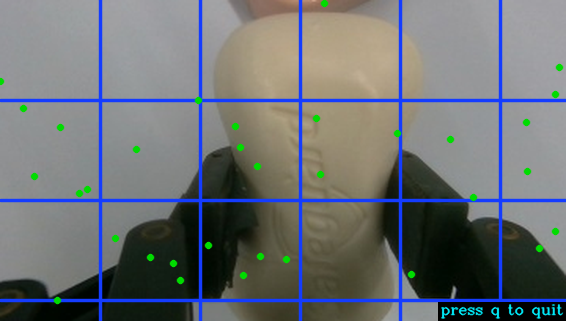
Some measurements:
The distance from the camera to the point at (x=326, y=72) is 0.077 m.
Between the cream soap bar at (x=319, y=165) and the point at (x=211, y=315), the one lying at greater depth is the point at (x=211, y=315).
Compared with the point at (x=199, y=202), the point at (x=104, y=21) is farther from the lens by 0.085 m.
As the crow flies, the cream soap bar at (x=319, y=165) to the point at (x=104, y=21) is 0.139 m.
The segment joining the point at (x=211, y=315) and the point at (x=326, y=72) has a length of 0.147 m.
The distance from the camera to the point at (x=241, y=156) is 0.087 m.
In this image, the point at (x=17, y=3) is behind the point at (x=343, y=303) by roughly 0.061 m.
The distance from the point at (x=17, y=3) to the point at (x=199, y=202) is 0.154 m.
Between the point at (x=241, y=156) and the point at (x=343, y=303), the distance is 0.047 m.
